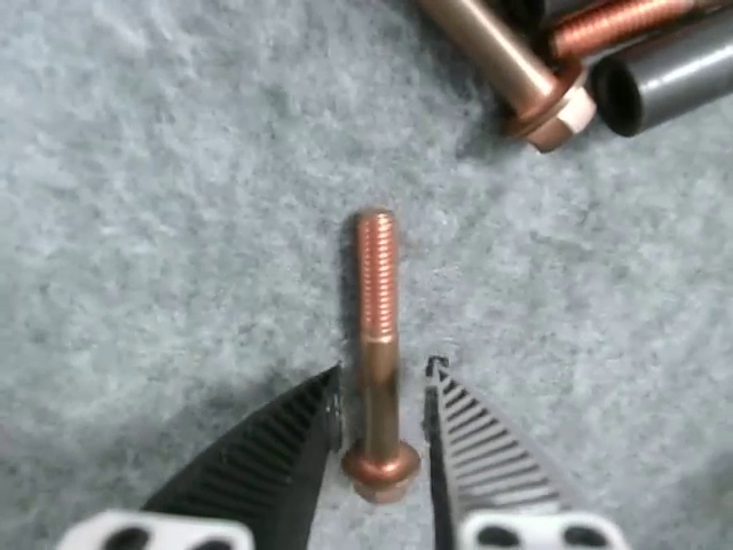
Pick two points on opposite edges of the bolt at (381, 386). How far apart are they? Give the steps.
True span: about 7.0 cm
Edge pixels: (381, 210), (381, 486)
Span in pixels = 486 - 210 = 276 px
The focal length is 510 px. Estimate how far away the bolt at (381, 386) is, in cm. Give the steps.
Distance from the camera = focal length * true span / span in pixels = 510 * 7.0 / 276 = 12.9 cm
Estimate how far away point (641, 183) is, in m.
0.125
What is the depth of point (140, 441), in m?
0.139
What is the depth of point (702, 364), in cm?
15.2
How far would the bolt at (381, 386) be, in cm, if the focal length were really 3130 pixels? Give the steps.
Distance from the camera = focal length * true span / span in pixels = 3130 * 7.0 / 276 = 79.4 cm
